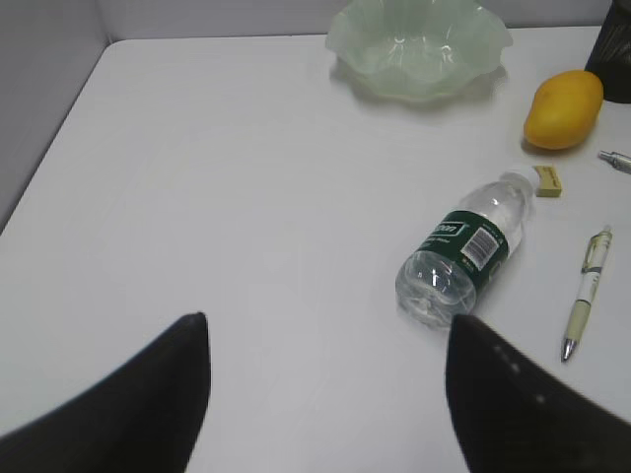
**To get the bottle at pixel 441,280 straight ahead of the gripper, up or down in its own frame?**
You'd move down.

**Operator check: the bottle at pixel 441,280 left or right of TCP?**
Right for the bottle at pixel 441,280.

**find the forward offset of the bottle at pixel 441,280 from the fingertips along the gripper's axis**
The bottle at pixel 441,280 is 8.3 inches ahead.

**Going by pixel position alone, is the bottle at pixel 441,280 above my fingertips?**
Yes.

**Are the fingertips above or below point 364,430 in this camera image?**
In the camera image, the fingertips are above point 364,430.

